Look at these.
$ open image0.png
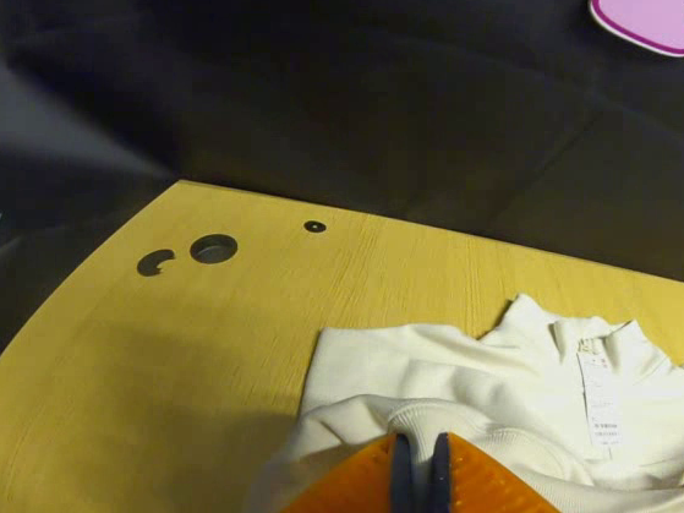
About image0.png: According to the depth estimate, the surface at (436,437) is 12.6 centimeters from the camera.
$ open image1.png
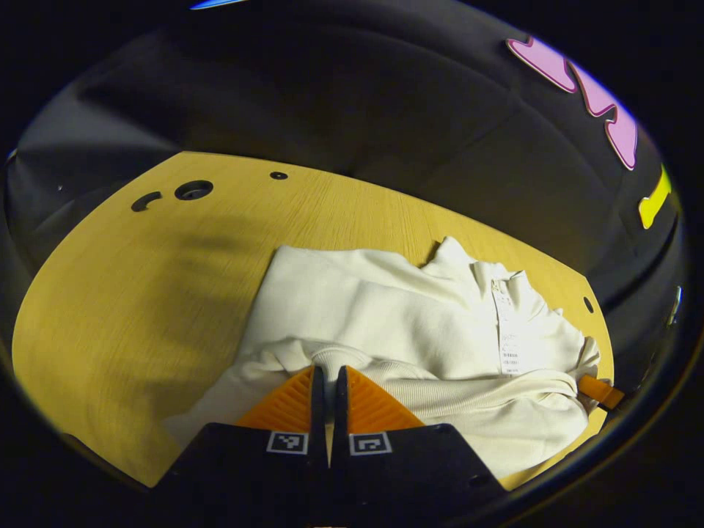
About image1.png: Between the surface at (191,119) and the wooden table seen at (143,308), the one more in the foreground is the wooden table seen at (143,308).
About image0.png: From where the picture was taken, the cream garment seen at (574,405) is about 26.9 centimeters away.
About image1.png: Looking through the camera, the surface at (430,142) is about 26.3 centimeters away.
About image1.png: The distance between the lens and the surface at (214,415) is 9.0 centimeters.
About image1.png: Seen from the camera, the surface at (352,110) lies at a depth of 23.8 centimeters.
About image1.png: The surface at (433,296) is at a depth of 20.8 centimeters.
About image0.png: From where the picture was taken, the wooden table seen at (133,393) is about 25.9 centimeters away.
